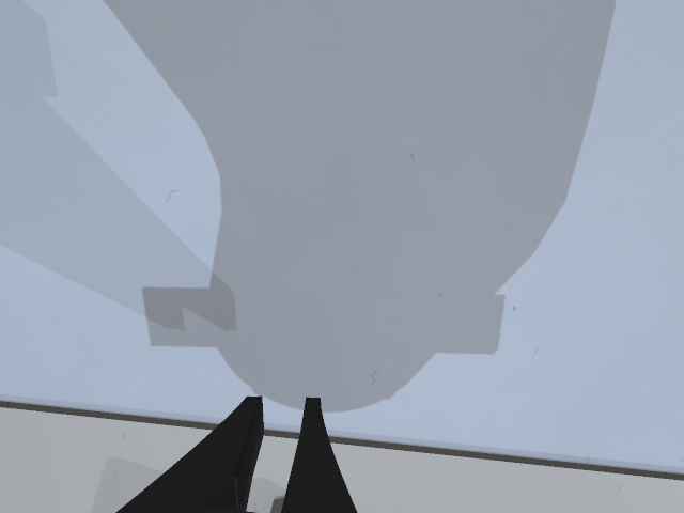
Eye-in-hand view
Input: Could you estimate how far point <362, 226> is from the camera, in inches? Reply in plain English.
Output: From the viewpoint of this photo, point <362, 226> is 5.0 in away.
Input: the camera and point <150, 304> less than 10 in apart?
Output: yes
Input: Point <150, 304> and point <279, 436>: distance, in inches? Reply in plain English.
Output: Point <279, 436> lies at a distance from point <150, 304> of about 2.3 in.
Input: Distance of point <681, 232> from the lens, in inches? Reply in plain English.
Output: The estimated depth of point <681, 232> from the camera is 4.9 in.
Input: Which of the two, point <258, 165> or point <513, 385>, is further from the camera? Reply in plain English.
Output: Of point <258, 165> and point <513, 385>, the one sitting further away is point <513, 385>.
